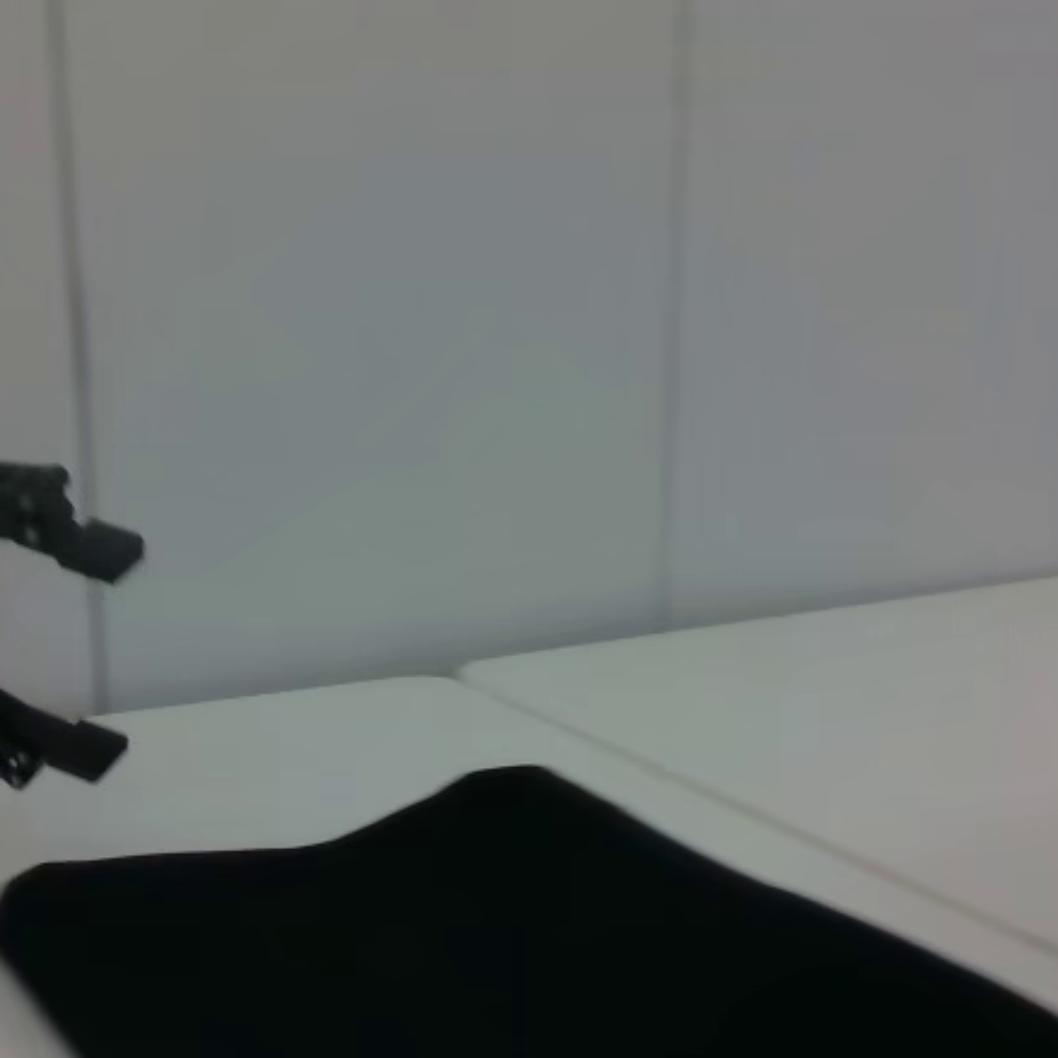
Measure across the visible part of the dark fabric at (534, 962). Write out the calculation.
Real span ≈ 32.2 cm
Endpoints: (8, 962), (945, 962)
Span in pixels = 945 - 8 = 937 px
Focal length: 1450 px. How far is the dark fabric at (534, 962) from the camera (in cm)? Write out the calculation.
Distance from the camera = focal length * real span / span in pixels = 1450 * 32.2 / 937 = 49.8 cm
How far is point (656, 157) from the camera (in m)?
0.925
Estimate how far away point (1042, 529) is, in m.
1.145
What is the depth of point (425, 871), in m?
0.574
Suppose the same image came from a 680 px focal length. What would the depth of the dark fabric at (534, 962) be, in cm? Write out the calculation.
Distance from the camera = focal length * real span / span in pixels = 680 * 32.2 / 937 = 23.4 cm
